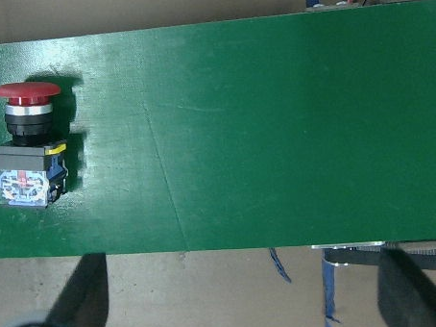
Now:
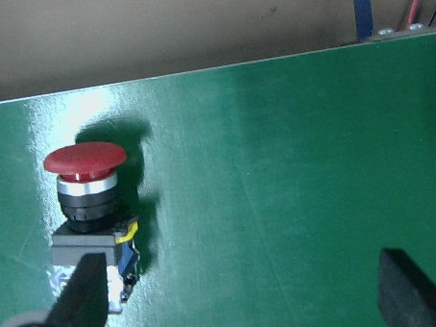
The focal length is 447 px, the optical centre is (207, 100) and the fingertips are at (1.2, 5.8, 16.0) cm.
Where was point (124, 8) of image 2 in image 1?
out of view
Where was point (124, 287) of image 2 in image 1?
[50, 189]
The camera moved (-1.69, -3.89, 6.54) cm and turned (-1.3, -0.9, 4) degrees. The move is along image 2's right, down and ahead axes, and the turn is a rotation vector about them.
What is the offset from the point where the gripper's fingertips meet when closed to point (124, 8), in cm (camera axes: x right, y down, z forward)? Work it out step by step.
In image 1: out of view, so can't triangulate
Depth by eye: about 30.0 cm
Right of the camera = (x - centre x) * depth / focal length = (124 - 207) * 30.0 / 447 = -5.6 cm
Down from the camera = (y - centre y) * depth / focal length = (8 - 100) * 30.0 / 447 = -6.2 cm
Offset = (right, down, depth) - fingertips = (-5.6, -6.2, 30.0) - (1.2, 5.8, 16.0) = (-6.8, -12.0, 14.0) cm
If I closed now, would that point be between the fingertips? no
